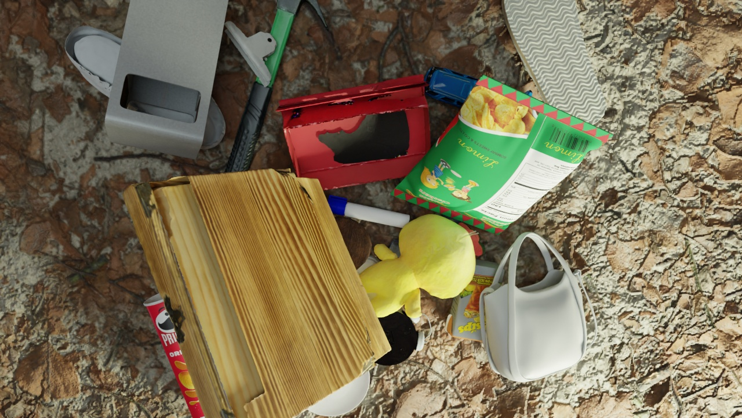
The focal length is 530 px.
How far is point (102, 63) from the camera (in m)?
0.761
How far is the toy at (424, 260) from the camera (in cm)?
80.8
